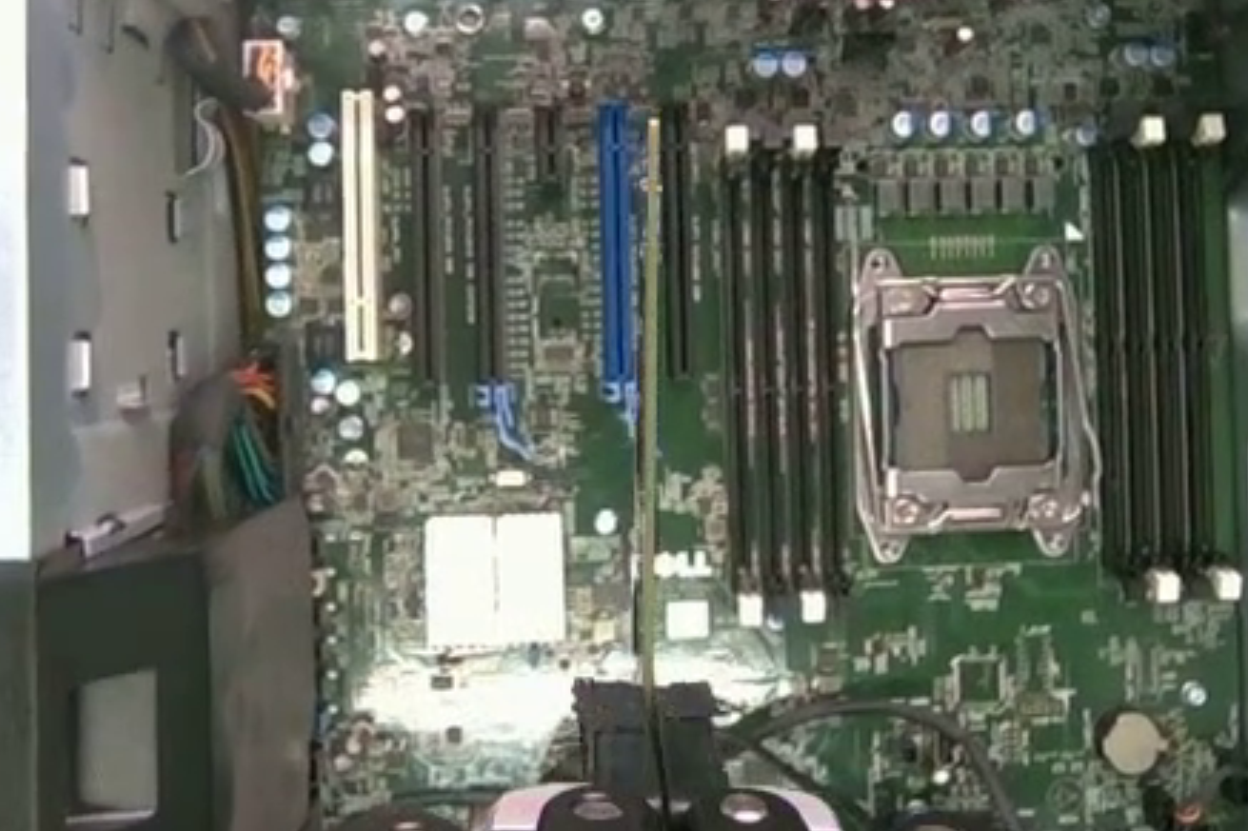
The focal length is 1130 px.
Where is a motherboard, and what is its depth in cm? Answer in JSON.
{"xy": [826, 252], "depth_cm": 37.1}
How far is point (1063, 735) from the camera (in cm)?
37.2
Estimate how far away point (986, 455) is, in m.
0.370
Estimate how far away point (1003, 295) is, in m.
0.372
